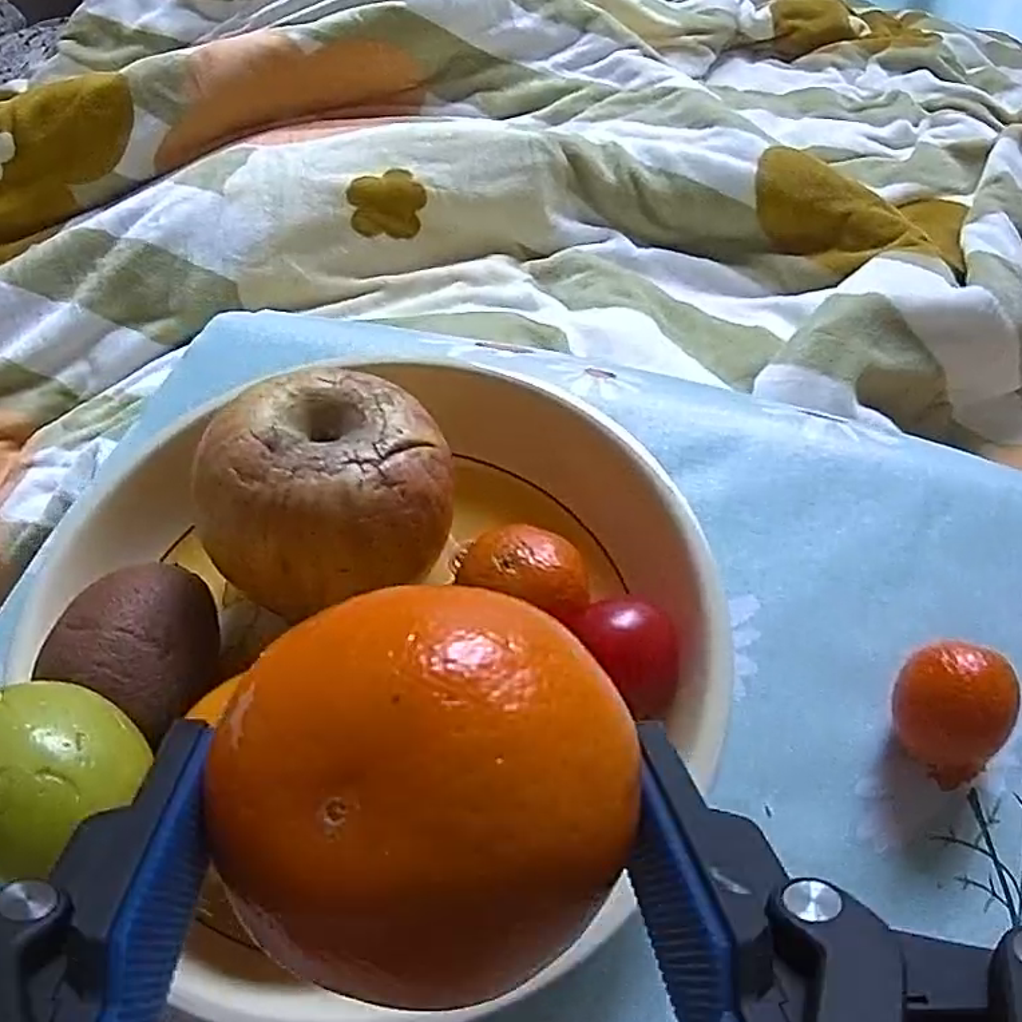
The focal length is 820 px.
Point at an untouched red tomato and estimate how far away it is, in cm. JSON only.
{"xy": [628, 637], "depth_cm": 19.5}
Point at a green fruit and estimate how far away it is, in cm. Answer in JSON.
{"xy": [34, 757], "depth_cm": 15.5}
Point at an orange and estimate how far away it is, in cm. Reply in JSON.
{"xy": [420, 788], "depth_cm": 8.6}
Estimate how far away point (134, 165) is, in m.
0.714
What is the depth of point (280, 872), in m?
0.089
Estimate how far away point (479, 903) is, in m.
0.083
